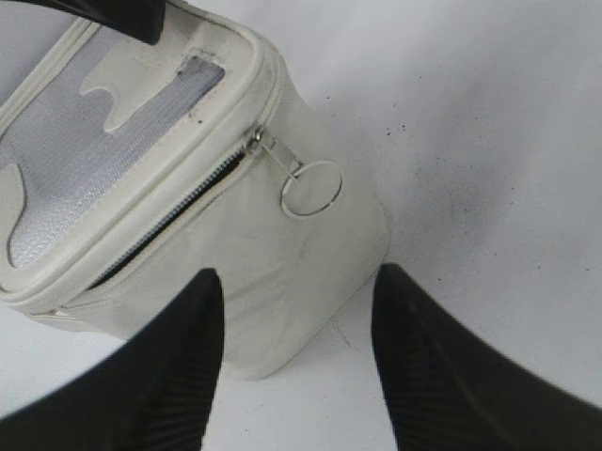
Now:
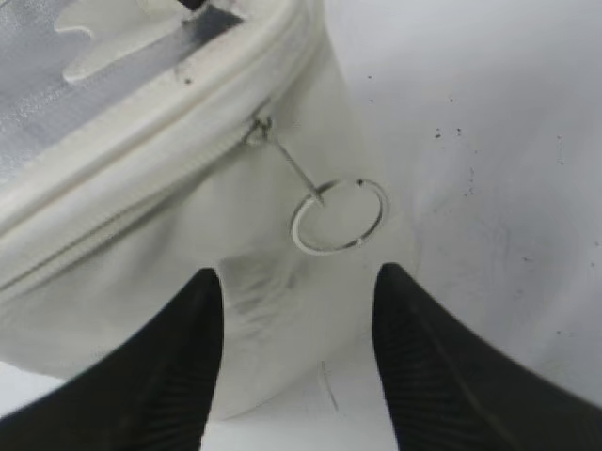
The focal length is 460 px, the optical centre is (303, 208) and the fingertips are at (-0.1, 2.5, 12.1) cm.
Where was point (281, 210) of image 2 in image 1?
[274, 194]
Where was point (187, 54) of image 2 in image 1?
[194, 103]
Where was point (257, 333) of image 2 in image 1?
[283, 293]
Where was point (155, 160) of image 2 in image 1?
[190, 172]
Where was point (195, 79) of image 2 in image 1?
[204, 119]
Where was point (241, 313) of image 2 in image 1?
[270, 280]
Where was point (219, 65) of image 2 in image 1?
[218, 107]
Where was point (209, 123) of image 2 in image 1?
[218, 144]
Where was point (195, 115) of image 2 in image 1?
[209, 140]
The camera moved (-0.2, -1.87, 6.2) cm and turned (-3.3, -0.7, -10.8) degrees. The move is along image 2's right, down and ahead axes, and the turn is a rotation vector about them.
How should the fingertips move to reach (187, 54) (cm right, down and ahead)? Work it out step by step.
Match in image 1: (194, 103)
Lens distortion: small
With the camera's turn undone = (194, 103) rotated by (3.3, 0.7, 10.8) degrees = (223, 57)
Disparity in x = 223 − 187 = 36 px
Pixels from centre = 223 − 303 = -80 px
Depth = (focal length × move right − pixels from centre × move ahead) ÷ disparity = (460 × (-0.2) − (-80) × 6.2) ÷ 36 = (-92 − (-496)) ÷ 36 = 404 ÷ 36 = 11.2 cm
Right of the camera = (x − centre x) × depth ÷ focal length = (187 − 303) × 11.2 ÷ 460 = -2.8 cm
Down from the camera = (y − centre y) × depth ÷ focal length = (54 − 208) × 11.2 ÷ 460 = -3.7 cm
Offset = (right, down, depth) − fingertips = (-2.8, -3.7, 11.2) − (-0.1, 2.5, 12.1) = (-2.7, -6.2, -0.9) cm
Is that point where the fingertips would close? no
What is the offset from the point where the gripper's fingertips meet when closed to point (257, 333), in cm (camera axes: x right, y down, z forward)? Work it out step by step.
Match in image 1: (283, 293)
Lens distortion: small
With the camera's turn undone = (283, 293) rotated by (3.3, 0.7, 10.8) degrees = (276, 261)
Disparity in y = 261 − 333 = -72 px
Pixels from centre = 261 − 208 = 53 px
Depth = (focal length × move down − pixels from centre × move ahead) ÷ disparity = (460 × (-1.87) − 53 × 6.2) ÷ (-72) = (-860.2 − 328.6) ÷ (-72) = -1188.8 ÷ (-72) = 16.5 cm
Right of the camera = (x − centre x) × depth ÷ focal length = (257 − 303) × 16.5 ÷ 460 = -1.6 cm
Down from the camera = (y − centre y) × depth ÷ focal length = (333 − 208) × 16.5 ÷ 460 = 4.5 cm
Offset = (right, down, depth) − fingertips = (-1.6, 4.5, 16.5) − (-0.1, 2.5, 12.1) = (-1.5, 2.0, 4.4) cm
Is that point where the fingertips would close? no
